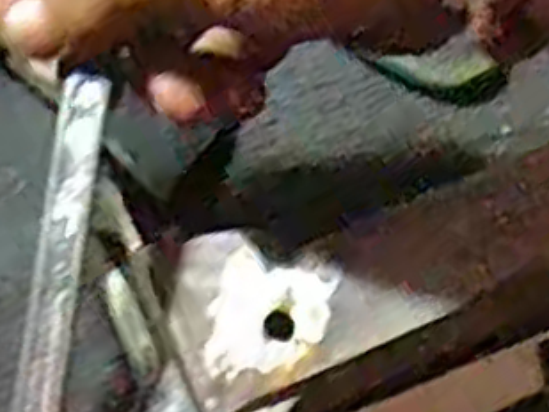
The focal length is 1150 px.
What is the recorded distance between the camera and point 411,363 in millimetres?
374

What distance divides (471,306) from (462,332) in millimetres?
10

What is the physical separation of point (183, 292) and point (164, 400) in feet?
0.099

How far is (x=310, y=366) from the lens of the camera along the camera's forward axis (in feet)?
1.035

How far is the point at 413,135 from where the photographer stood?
0.421m

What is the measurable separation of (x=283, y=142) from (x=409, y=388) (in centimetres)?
10.8

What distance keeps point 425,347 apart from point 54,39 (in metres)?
0.160

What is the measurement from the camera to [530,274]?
1.256 ft

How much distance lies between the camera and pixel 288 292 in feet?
1.077

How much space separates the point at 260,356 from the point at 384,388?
0.069 metres

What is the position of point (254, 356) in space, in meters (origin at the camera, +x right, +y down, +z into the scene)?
(-0.005, 0.041, 0.316)

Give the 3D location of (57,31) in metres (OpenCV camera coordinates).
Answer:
(-0.053, -0.043, 0.291)

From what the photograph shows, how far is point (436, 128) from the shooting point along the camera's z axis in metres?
0.418

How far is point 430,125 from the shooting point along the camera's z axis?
0.418 metres

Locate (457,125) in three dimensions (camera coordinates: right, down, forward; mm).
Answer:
(67, -29, 416)

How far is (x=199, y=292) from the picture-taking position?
0.323m

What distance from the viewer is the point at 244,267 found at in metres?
0.329
